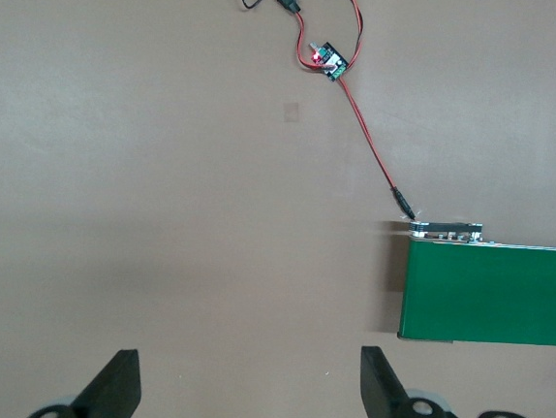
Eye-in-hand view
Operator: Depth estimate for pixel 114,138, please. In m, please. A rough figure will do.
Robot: 0.58 m
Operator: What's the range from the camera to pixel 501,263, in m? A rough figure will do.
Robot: 0.55 m
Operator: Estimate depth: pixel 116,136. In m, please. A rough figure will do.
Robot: 0.58 m
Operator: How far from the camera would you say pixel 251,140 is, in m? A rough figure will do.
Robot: 0.59 m
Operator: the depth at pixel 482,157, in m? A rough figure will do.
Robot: 0.60 m
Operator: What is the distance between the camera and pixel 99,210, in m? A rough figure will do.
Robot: 0.60 m
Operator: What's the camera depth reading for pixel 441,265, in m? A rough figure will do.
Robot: 0.55 m
